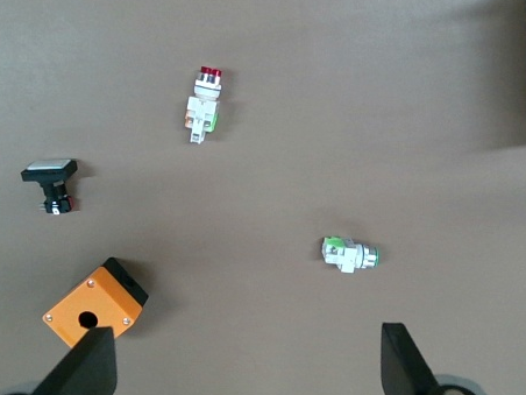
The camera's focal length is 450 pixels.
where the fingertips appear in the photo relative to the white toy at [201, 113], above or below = Below.
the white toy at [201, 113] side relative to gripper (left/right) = Left.
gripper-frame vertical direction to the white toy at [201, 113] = Up.
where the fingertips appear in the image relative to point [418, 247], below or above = Below.
